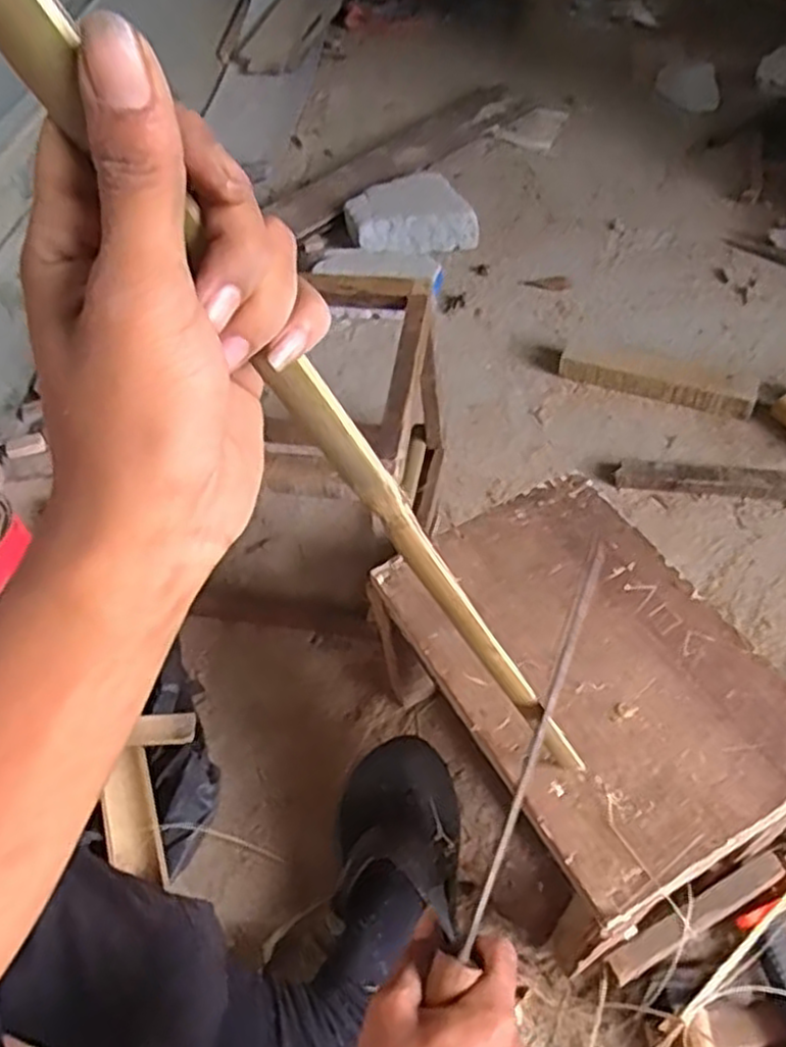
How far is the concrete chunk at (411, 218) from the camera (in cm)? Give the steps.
Endpoints: (345, 225), (473, 209)
Physical size ≈ 23.4 cm
Size in pixels = √((473 - 345)² + (225 - 209)²) = 129 px
Focal length ≈ 760 px
Distance from the camera = focal length × physical size / size in pixels = 760 × 23.4 / 129 = 137.9 cm
